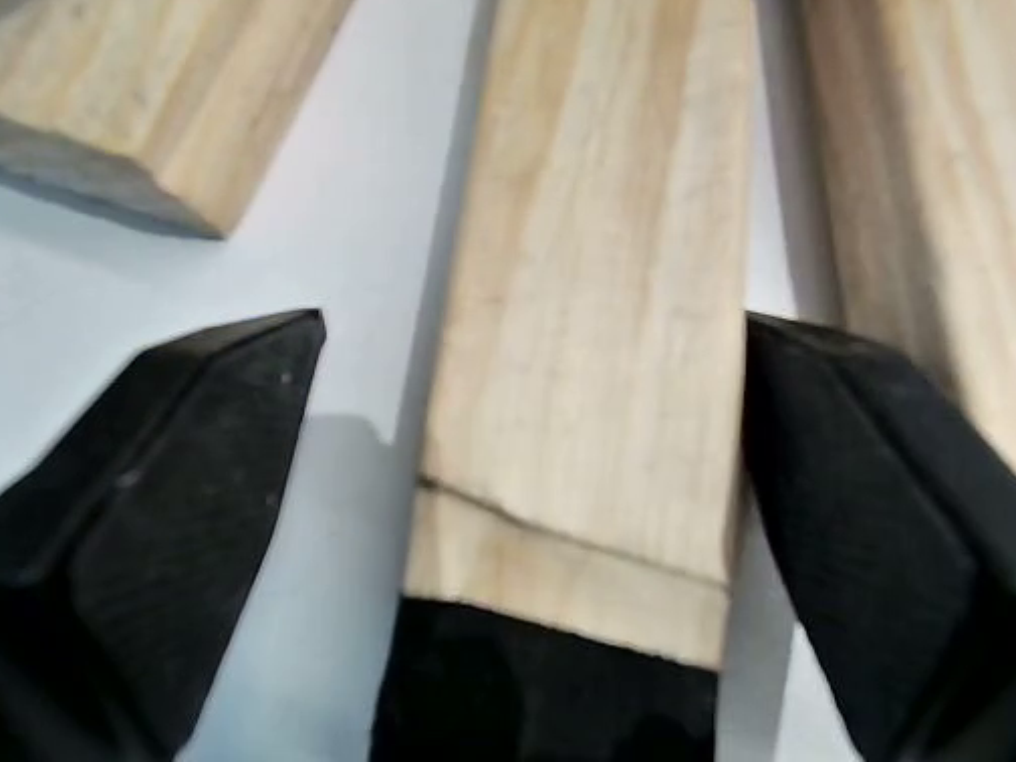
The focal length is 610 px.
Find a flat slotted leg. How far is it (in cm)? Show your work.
Pixel: (605, 238)
Edges: (454, 266), (742, 299)
Apparent size = √((742 - 454)² + (299 - 266)²) = 290 px
Actual size ≈ 4.1 cm
Depth = focal length · actual size / apparent size = 610 · 4.1 / 290 = 8.6 cm
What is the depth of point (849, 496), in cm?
6.5
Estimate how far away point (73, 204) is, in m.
0.12
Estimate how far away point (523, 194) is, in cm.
9.2
